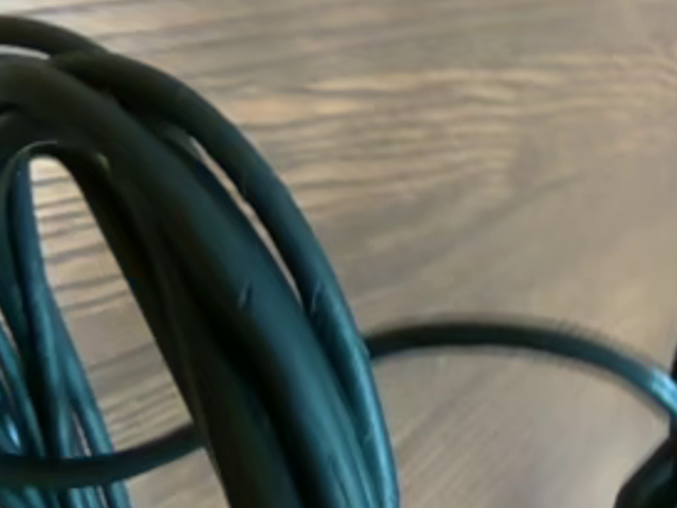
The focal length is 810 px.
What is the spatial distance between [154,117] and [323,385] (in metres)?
0.031

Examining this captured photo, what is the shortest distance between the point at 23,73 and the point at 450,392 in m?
0.357

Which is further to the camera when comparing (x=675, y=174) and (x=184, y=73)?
(x=675, y=174)

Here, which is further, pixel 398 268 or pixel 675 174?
pixel 675 174

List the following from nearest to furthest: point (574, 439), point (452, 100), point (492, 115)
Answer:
point (452, 100), point (492, 115), point (574, 439)

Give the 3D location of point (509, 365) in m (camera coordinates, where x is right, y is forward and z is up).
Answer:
(0.101, 0.470, -0.066)

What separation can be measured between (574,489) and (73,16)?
48.8 cm

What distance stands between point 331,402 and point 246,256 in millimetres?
14

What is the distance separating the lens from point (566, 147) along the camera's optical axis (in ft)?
1.656

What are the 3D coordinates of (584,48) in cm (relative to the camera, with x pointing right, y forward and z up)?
(15.4, 51.1, 12.8)

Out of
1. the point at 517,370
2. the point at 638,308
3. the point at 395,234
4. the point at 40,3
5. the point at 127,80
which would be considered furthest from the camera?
the point at 638,308

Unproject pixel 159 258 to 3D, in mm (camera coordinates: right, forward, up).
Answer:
(-15, 68, -1)

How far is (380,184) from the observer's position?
35.1 cm

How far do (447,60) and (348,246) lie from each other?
11.0 centimetres

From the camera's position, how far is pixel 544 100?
0.472 metres

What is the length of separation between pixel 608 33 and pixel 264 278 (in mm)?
528

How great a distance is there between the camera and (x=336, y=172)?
32.6 cm

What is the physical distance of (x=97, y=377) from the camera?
0.244 m

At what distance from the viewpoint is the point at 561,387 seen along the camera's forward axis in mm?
537

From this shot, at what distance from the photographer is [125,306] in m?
0.250

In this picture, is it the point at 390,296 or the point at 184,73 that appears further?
the point at 390,296

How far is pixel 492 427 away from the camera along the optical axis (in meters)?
0.460

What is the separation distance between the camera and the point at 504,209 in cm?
44.5
